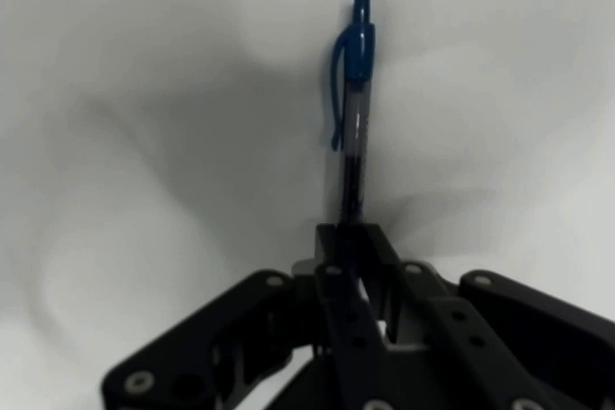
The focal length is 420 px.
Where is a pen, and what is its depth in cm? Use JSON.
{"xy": [355, 41], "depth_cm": 14.8}
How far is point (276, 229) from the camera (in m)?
0.18
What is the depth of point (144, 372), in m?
0.09
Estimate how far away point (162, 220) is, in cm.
18.2
